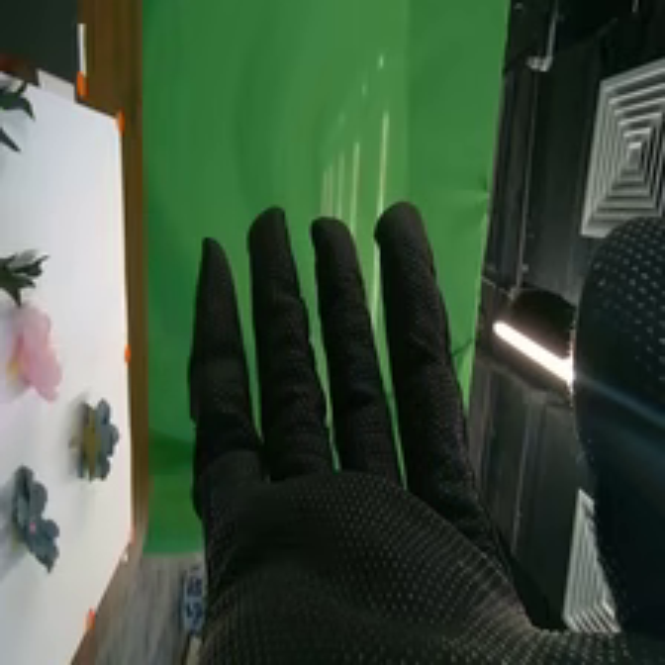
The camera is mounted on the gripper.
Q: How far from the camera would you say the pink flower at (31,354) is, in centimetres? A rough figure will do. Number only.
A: 26
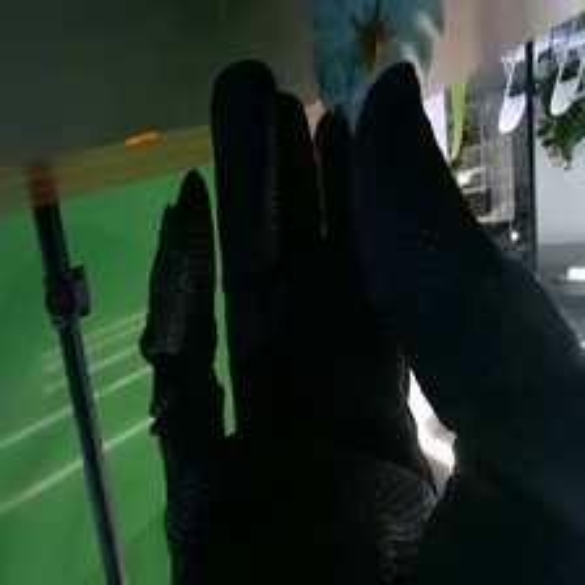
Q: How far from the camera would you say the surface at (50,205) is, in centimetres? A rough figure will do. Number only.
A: 30
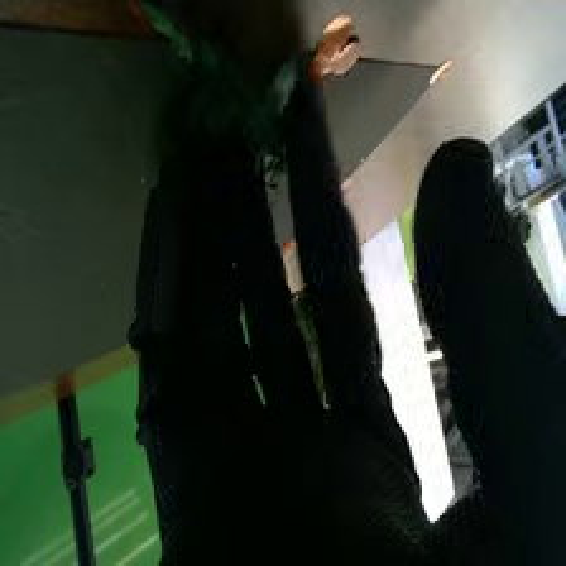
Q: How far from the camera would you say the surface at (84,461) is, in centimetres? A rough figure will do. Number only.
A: 40
